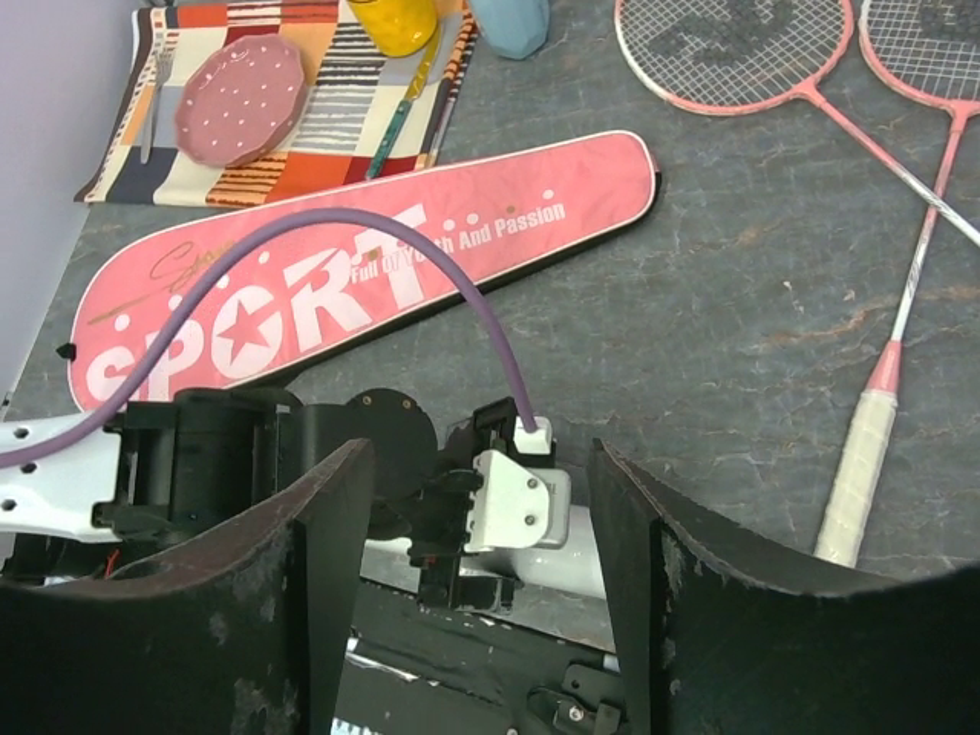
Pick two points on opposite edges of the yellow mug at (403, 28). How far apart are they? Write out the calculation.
True size: about 8.1 cm
Edges: (365, 28), (435, 28)
Size in the image = 435 - 365 = 70 px
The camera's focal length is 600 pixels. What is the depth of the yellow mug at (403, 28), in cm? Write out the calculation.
Distance from the camera = focal length * true size / size in the image = 600 * 8.1 / 70 = 69.4 cm
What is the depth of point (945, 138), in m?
0.501
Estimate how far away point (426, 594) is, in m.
0.426
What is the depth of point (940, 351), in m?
0.456
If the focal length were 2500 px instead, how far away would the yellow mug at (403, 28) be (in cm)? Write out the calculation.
Distance from the camera = focal length * true size / size in the image = 2500 * 8.1 / 70 = 289.3 cm
